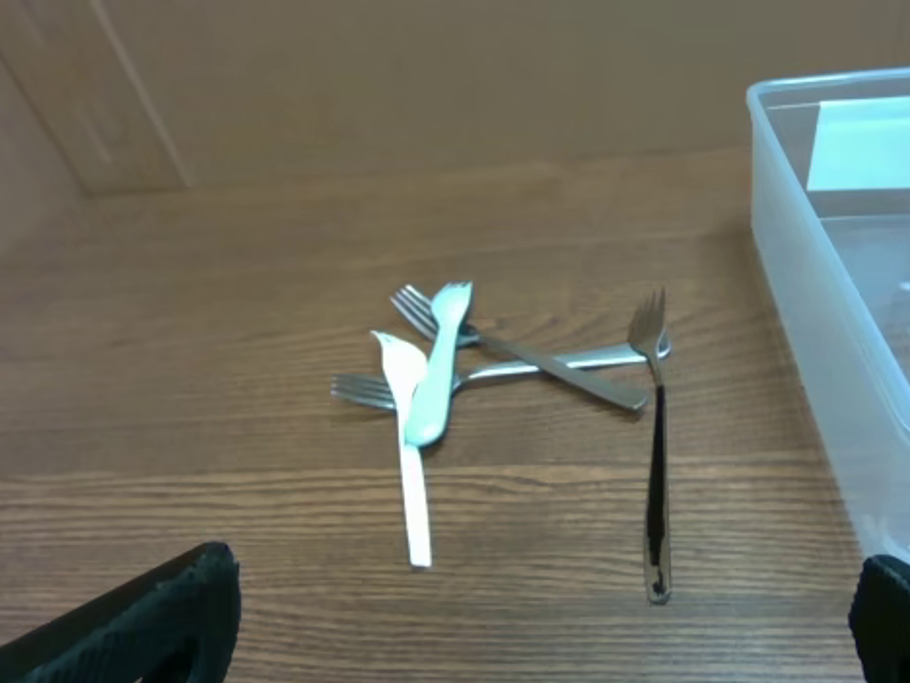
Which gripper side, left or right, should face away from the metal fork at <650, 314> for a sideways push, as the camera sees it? Left
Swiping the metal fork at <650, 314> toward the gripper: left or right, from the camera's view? Left
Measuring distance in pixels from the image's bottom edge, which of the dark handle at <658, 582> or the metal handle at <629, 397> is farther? The metal handle
